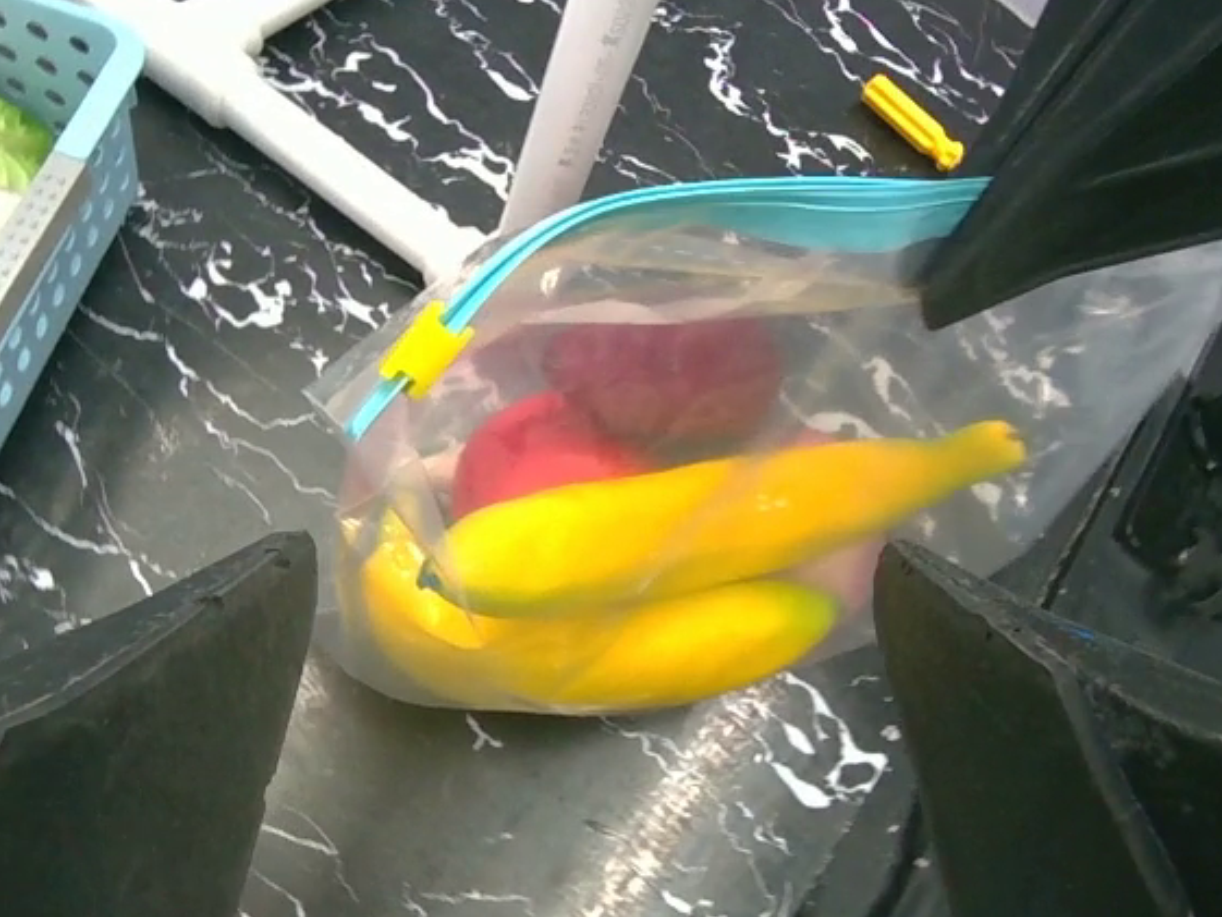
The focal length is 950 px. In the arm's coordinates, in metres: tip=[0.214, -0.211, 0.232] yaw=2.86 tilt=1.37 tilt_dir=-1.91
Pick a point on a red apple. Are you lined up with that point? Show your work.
Red apple: pixel (536, 447)
Going straight down, the gripper lands at: (432, 771)
Error right in the image ≈ 0.002 m
Error up in the image ≈ 0.050 m
Image right, in the arm's axes = (cos(yaw), sin(yaw)) = (cos(2.86), sin(2.86)) = (-0.961, 0.278)
Image up, in the arm's axes = (-sin(yaw), cos(yaw)) = (-0.278, -0.961)
Move = error right × image right + error up × image up = 0.002 × (-0.961, 0.278) + 0.050 × (-0.278, -0.961) = (-0.016, -0.047) m
Goal = tip + move = (0.214, -0.211) + (-0.016, -0.047) = (0.198, -0.258) m
Length of the move = √((-0.016)² + (-0.047)²) = 0.050 m
Lined up (within 0.02 m)? 0.050 ≥ 0.02, so no
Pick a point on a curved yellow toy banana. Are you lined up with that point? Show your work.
Curved yellow toy banana: pixel (593, 545)
Going straight down, the gripper lands at: (432, 771)
Error right in the image ≈ 0.021 m
Error up in the image ≈ 0.034 m
Image right, in the arm's axes = (cos(yaw), sin(yaw)) = (cos(2.86), sin(2.86)) = (-0.961, 0.278)
Image up, in the arm's axes = (-sin(yaw), cos(yaw)) = (-0.278, -0.961)
Move = error right × image right + error up × image up = 0.021 × (-0.961, 0.278) + 0.034 × (-0.278, -0.961) = (-0.030, -0.027) m
Goal = tip + move = (0.214, -0.211) + (-0.030, -0.027) = (0.184, -0.238) m
Length of the move = √((-0.030)² + (-0.027)²) = 0.040 m
Lined up (within 0.02 m)? 0.040 ≥ 0.02, so no
